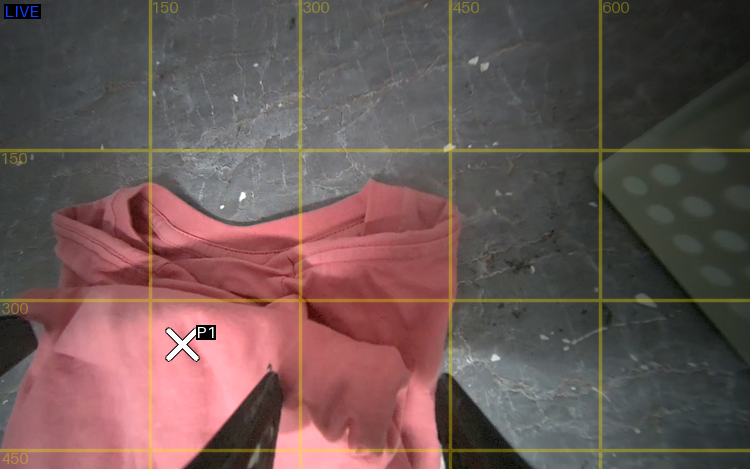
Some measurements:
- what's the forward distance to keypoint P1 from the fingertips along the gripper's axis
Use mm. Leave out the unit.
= 23
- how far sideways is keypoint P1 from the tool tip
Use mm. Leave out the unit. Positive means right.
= -77
